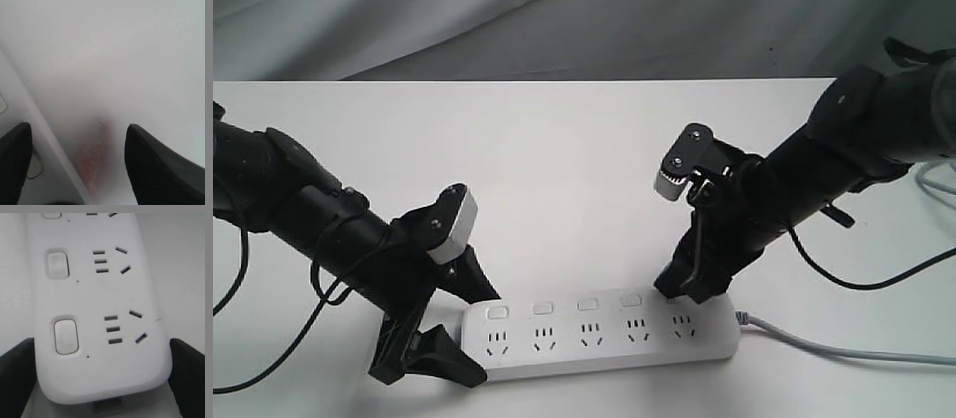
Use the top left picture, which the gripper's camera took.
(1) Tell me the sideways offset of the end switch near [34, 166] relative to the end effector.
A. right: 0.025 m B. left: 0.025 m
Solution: B. left: 0.025 m
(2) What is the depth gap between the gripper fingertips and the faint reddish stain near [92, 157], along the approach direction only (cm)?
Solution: 1.4 cm
